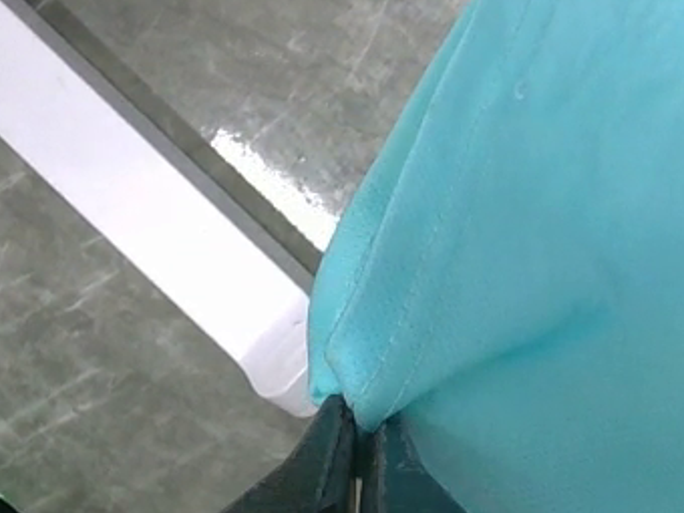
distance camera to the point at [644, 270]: 178 millimeters
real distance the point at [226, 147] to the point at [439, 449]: 122 millimeters
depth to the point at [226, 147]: 240 millimeters
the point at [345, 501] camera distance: 95 millimeters
